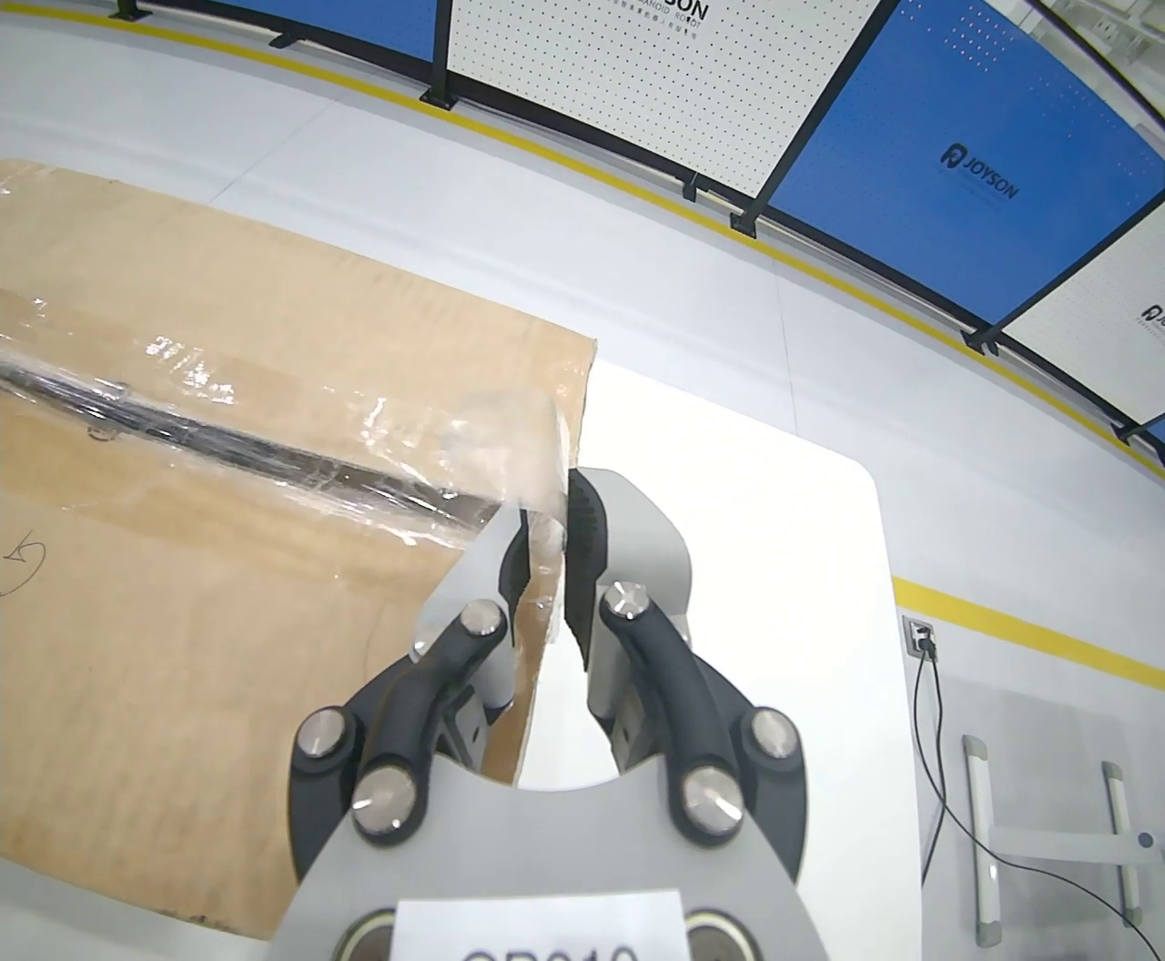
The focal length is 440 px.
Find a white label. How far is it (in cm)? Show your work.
Position in the image: (596, 925)
Edge pixels: (394, 925), (683, 925)
Size in pixels = 683 - 394 = 289 px
True size ~ 3.2 cm
Distance from the camera = focal length * true size / size in pixels = 440 * 3.2 / 289 = 4.9 cm
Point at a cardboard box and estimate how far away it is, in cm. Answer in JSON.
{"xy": [179, 609], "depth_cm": 12.0}
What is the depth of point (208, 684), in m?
0.116
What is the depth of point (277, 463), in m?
0.146
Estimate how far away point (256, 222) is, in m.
0.191
